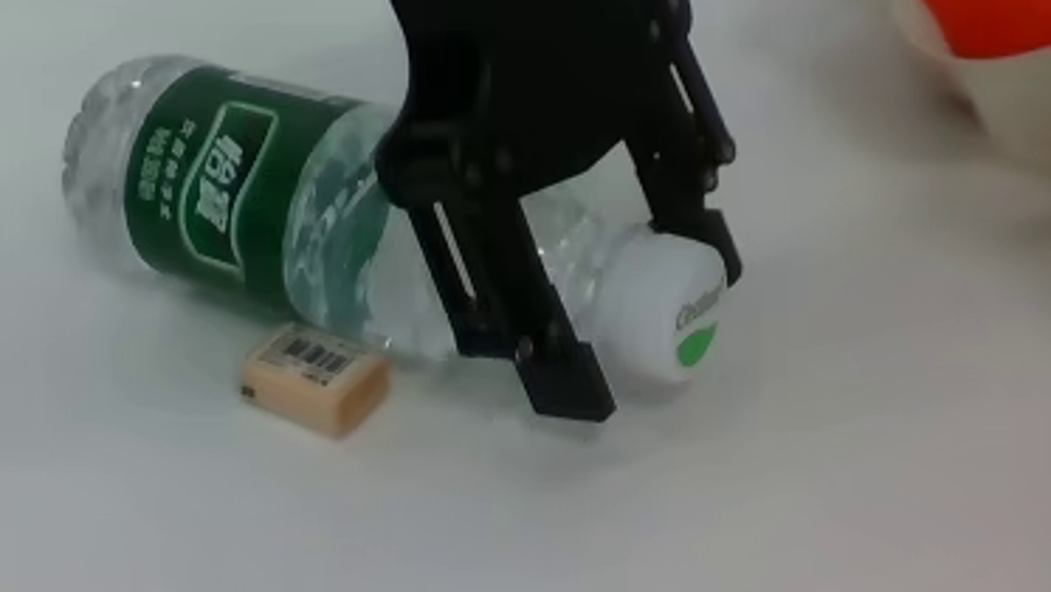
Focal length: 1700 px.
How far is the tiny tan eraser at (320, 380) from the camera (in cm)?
42.2
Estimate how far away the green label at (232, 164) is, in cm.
44.6
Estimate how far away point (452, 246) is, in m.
0.366
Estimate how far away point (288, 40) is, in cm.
61.0
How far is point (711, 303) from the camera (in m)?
0.388
